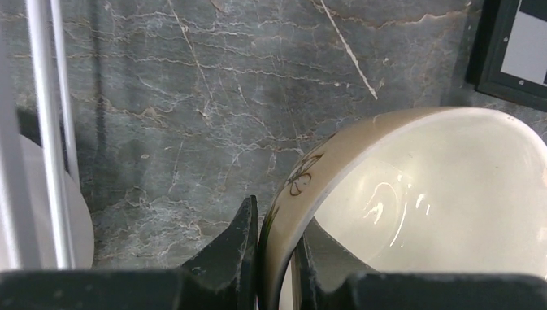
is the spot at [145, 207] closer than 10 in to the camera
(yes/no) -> Yes
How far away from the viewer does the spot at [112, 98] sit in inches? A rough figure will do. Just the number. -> 7
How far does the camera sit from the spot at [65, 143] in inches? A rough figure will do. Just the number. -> 7
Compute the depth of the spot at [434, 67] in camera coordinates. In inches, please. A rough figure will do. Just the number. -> 9
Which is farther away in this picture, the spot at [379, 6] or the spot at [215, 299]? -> spot at [379, 6]
